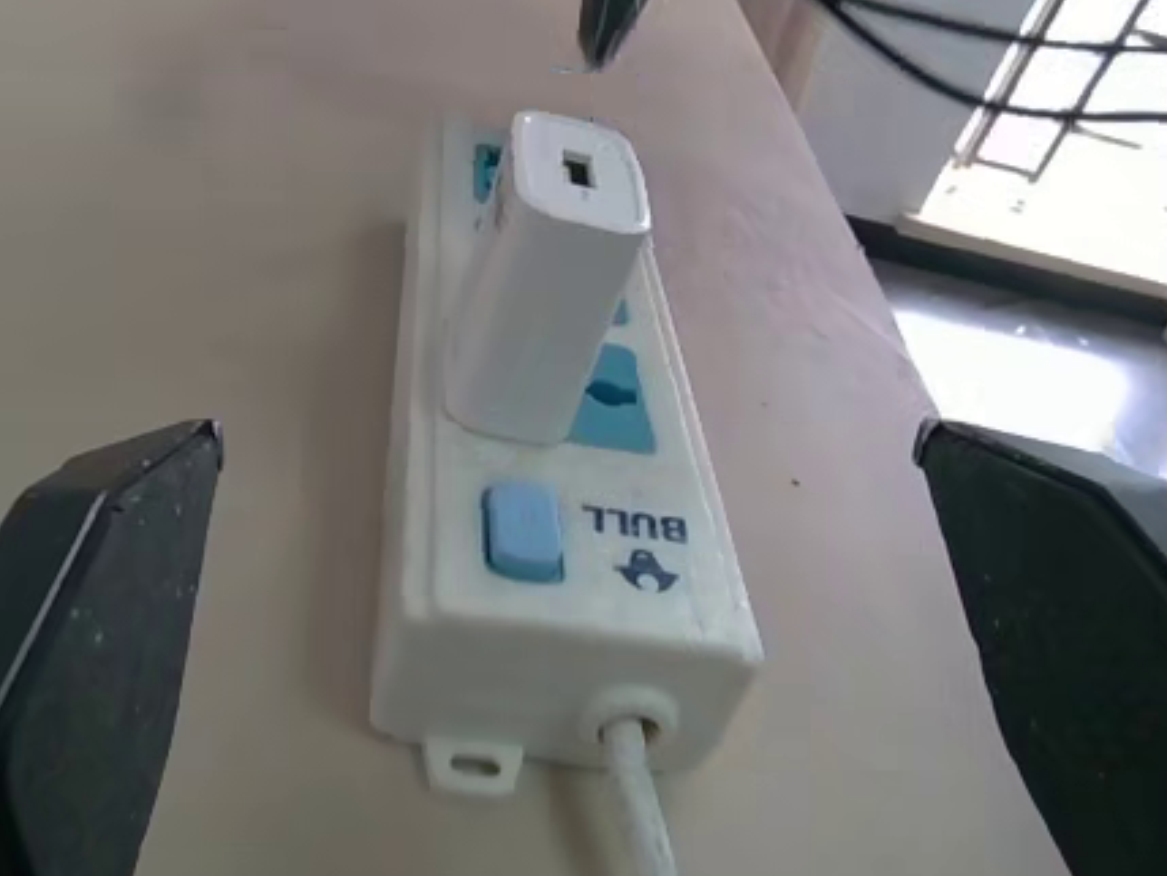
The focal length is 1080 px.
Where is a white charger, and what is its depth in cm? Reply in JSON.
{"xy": [561, 240], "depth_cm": 16.3}
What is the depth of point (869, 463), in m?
0.269
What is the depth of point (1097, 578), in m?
0.075
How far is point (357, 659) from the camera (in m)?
0.193
